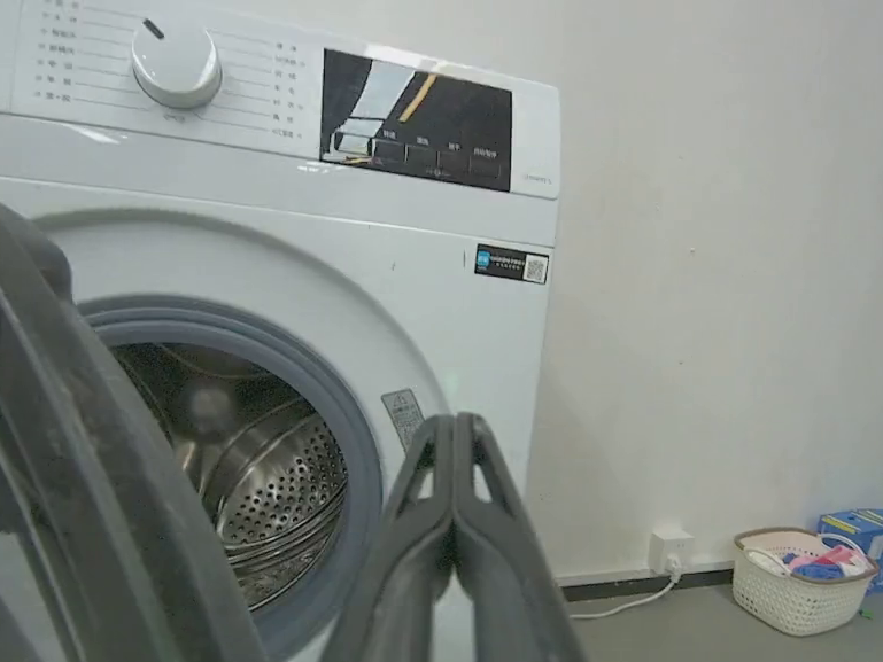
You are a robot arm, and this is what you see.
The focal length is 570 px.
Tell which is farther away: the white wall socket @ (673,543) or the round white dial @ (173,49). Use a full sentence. Of the white wall socket @ (673,543) and the round white dial @ (173,49), the more remote from the camera is the white wall socket.
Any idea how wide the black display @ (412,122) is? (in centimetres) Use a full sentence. The estimated width of the black display @ (412,122) is 7.8 cm.
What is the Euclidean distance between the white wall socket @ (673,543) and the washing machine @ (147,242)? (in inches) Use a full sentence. A string stretched from the white wall socket @ (673,543) to the washing machine @ (147,242) would measure 47.9 in.
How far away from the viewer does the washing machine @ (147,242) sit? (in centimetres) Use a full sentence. The camera sees the washing machine @ (147,242) at a depth of 38.9 cm.
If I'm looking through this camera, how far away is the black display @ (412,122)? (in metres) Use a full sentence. The distance between the lens and the black display @ (412,122) is 0.421 m.
